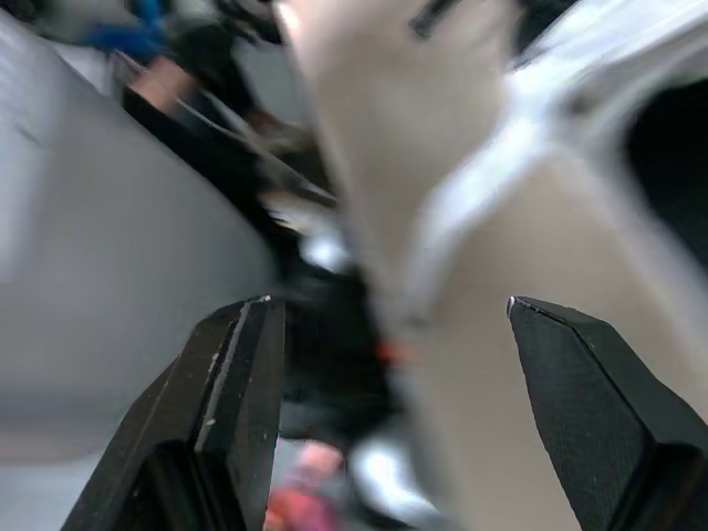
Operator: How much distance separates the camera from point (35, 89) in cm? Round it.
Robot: 21 centimeters
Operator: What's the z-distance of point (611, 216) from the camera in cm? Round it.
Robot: 18 centimeters
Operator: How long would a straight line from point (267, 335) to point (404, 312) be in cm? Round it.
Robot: 15 centimeters
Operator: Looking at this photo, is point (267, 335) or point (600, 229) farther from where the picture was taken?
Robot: point (600, 229)
